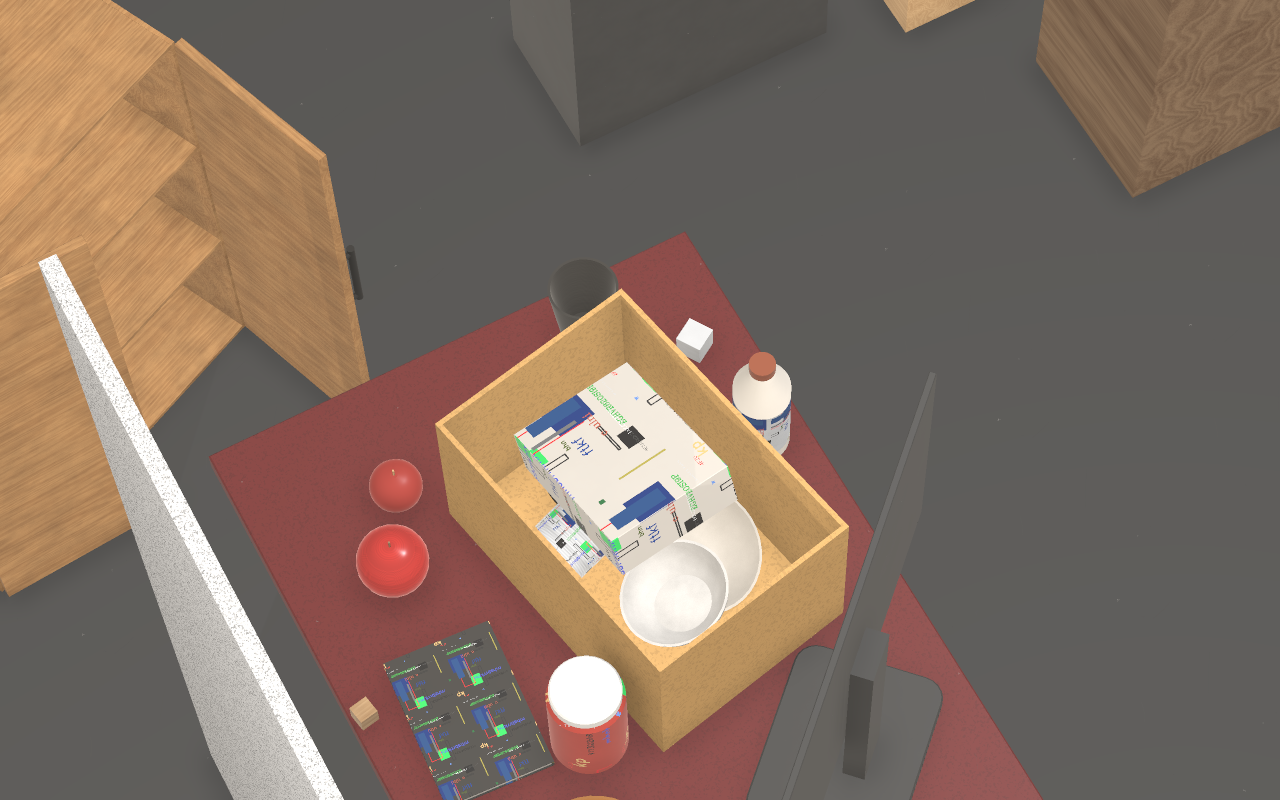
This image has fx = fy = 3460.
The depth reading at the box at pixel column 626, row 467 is 3.71 metres.
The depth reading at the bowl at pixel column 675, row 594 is 3.77 metres.
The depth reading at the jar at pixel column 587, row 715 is 3.65 metres.
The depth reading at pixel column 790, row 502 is 3.75 metres.
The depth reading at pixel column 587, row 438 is 3.75 metres.
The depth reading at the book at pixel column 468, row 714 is 3.80 metres.
